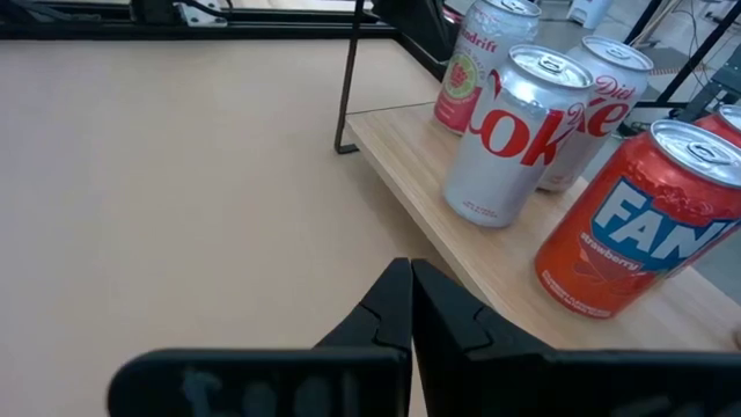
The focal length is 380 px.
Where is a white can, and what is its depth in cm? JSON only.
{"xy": [618, 65], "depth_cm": 26.5}
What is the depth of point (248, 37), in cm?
56.5
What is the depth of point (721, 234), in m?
0.184
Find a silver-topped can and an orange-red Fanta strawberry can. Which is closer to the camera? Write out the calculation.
Silver-topped can: at (528, 114), depth: about 22.6 cm
Orange-red Fanta strawberry can: at (657, 206), depth: about 18.1 cm
Depths: 18.1 < 22.6
Answer: orange-red Fanta strawberry can
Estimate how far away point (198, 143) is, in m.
0.380
